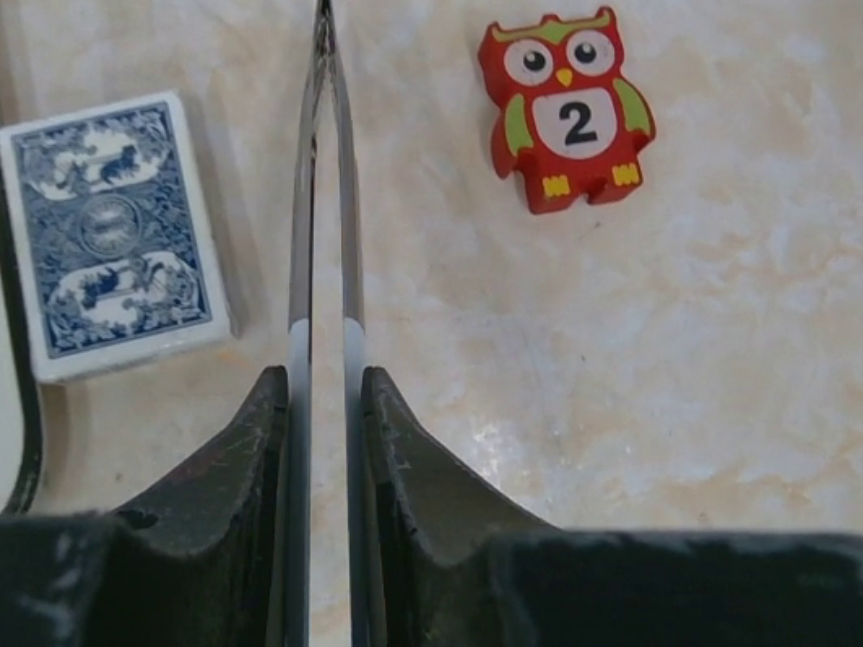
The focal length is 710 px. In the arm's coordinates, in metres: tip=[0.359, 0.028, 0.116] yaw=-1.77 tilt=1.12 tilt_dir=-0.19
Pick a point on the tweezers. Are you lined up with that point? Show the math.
Tweezers: pixel (324, 64)
Where the gripper would land if lowered straight down: (340, 416)
Offset right in the image ≈ -0.007 m
Offset up in the image ≈ 0.132 m
Image right, in the arm's axes = (cos(yaw), sin(yaw)) = (cos(-1.77), sin(-1.77)) = (-0.198, -0.980)
Image up, in the arm's axes = (-sin(yaw), cos(yaw)) = (0.980, -0.198)
Move = offset right × image right + offset up × image up = -0.007 × (-0.198, -0.980) + 0.132 × (0.980, -0.198) = (0.131, -0.019) m
New position = tip + move = (0.359, 0.028) + (0.131, -0.019) = (0.490, 0.009) m
Length of the move = √(0.131² + (-0.019)²) = 0.132 m
Lined up (within 0.02 m)? 0.132 ≥ 0.02, so no
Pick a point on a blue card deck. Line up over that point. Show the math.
Blue card deck: pixel (124, 290)
Where the gripper would land if lowered straight down: (340, 416)
Offset right in the image ≈ -0.072 m
Offset up in the image ≈ 0.039 m
Image right, in the arm's axes = (cos(yaw), sin(yaw)) = (cos(-1.77), sin(-1.77)) = (-0.198, -0.980)
Image up, in the arm's axes = (-sin(yaw), cos(yaw)) = (0.980, -0.198)
Move = offset right × image right + offset up × image up = -0.072 × (-0.198, -0.980) + 0.039 × (0.980, -0.198) = (0.052, 0.063) m
New position = tip + move = (0.359, 0.028) + (0.052, 0.063) = (0.411, 0.091) m
Length of the move = √(0.052² + 0.063²) = 0.082 m
Already lined up (within 0.02 m)? 0.082 ≥ 0.02, so no
